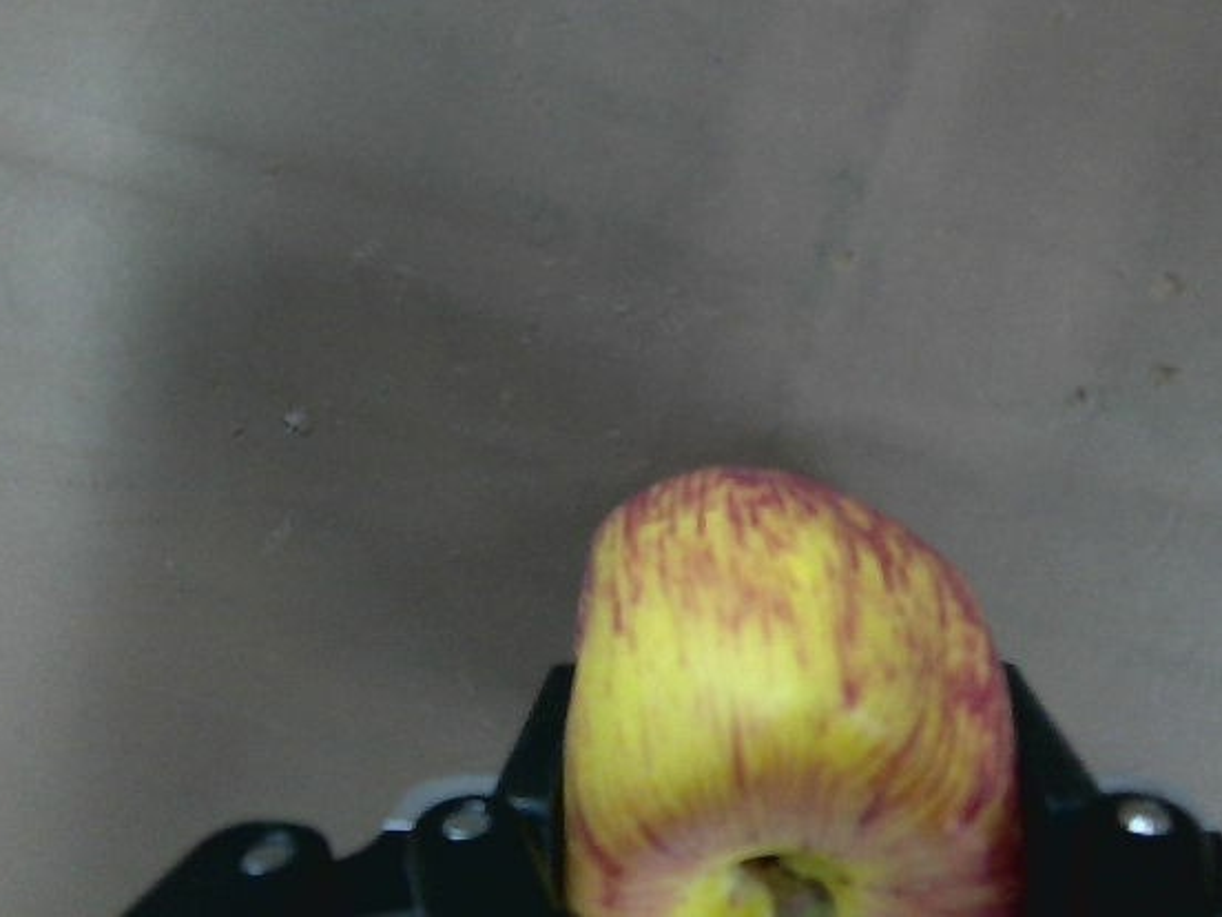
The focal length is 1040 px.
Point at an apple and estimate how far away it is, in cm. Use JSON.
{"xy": [789, 734], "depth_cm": 10.7}
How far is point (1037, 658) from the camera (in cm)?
17.7
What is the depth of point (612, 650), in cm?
11.7
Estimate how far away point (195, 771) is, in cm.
18.3
